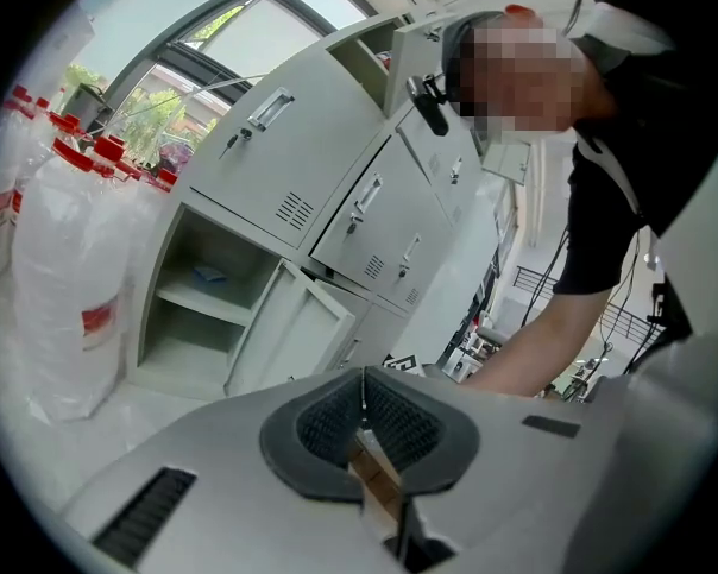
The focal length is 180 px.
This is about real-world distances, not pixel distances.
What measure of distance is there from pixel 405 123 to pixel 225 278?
82.5 cm

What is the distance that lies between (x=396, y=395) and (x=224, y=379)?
0.657 meters

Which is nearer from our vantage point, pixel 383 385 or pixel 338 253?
pixel 383 385

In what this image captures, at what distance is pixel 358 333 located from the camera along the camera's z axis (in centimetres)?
64.3

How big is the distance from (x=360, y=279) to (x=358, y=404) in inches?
18.09

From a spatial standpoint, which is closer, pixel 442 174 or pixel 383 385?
pixel 383 385

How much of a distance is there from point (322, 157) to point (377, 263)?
0.339 metres

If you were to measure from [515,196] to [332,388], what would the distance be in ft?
20.037

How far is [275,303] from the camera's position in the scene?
40.5cm

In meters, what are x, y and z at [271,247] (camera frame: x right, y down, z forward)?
(-0.197, -0.088, 0.377)

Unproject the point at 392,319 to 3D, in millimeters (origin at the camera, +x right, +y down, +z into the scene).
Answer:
(143, 136, 741)

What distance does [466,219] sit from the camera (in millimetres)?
827

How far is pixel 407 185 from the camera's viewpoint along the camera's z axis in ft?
1.703

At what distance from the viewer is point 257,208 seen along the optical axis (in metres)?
0.328

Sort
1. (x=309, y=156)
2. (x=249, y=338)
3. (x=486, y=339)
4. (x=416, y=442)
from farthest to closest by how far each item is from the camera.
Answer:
(x=486, y=339) > (x=249, y=338) > (x=309, y=156) > (x=416, y=442)

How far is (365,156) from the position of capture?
41.5 cm

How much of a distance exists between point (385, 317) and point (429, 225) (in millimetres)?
412

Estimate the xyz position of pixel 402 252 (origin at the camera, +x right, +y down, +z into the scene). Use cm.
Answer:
(15.5, -12.4, 62.1)

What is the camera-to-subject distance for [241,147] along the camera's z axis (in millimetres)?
261

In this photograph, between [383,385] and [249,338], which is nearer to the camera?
[383,385]

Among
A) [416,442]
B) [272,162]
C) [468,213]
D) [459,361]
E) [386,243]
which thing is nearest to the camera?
[416,442]

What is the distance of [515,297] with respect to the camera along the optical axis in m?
4.843

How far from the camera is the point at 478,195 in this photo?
2.730 ft
